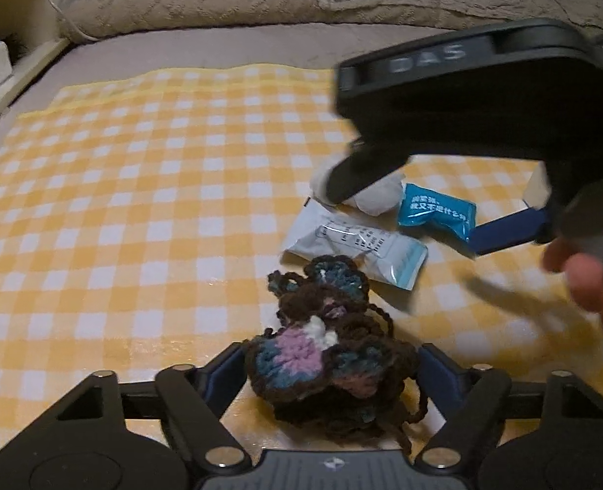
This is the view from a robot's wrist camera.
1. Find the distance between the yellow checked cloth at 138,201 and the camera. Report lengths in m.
0.277 m
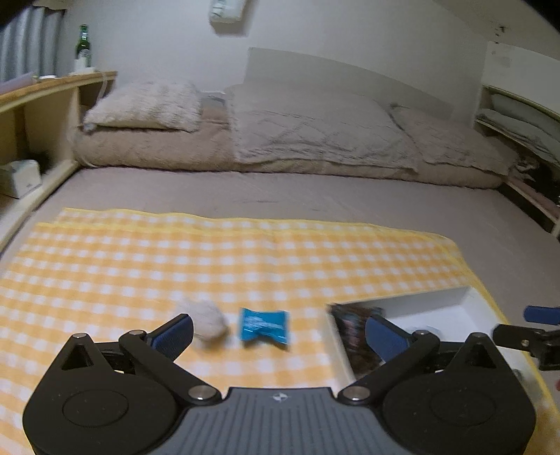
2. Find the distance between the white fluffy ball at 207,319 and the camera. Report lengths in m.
0.303 m
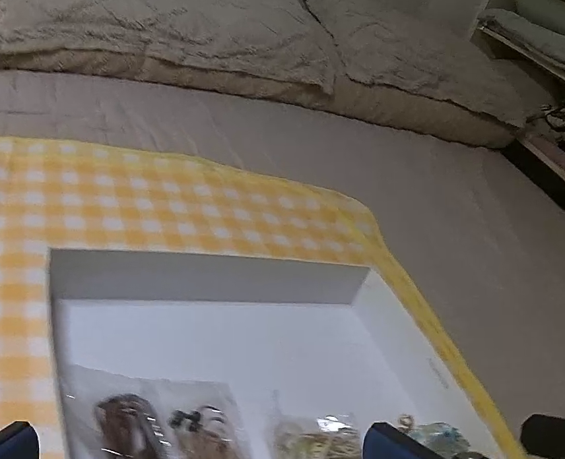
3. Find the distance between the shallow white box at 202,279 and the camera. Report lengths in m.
0.414 m
